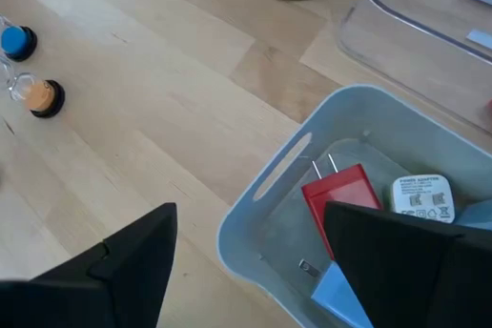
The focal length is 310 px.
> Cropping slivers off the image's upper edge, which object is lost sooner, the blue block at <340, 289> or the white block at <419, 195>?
the white block
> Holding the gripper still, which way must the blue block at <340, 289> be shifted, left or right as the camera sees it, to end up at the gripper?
left
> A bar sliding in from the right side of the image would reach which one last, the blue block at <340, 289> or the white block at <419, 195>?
the blue block
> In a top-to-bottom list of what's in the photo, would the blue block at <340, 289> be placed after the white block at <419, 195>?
yes
